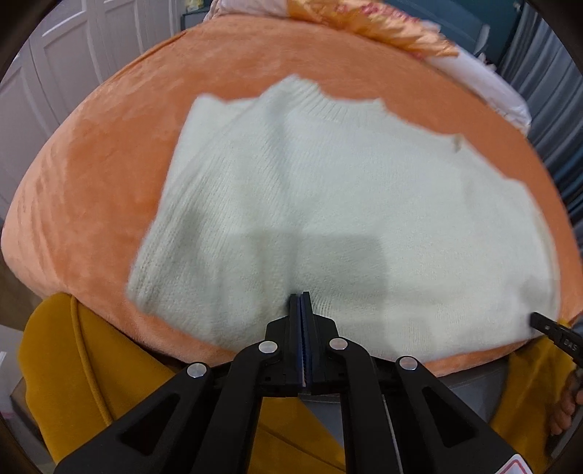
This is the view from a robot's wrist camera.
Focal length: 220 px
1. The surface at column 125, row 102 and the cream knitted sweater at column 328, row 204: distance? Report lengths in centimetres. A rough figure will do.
Roughly 32 centimetres.
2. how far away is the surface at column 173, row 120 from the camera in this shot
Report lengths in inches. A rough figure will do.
The surface at column 173, row 120 sits about 8 inches away.
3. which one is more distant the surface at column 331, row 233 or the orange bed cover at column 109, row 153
The orange bed cover at column 109, row 153, I'd say.
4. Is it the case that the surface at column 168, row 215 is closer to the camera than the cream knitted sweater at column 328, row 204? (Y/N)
Y.
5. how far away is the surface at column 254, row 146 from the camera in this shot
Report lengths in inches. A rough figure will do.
Its depth is about 6 inches.
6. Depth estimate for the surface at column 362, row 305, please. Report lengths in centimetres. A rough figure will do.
Roughly 13 centimetres.
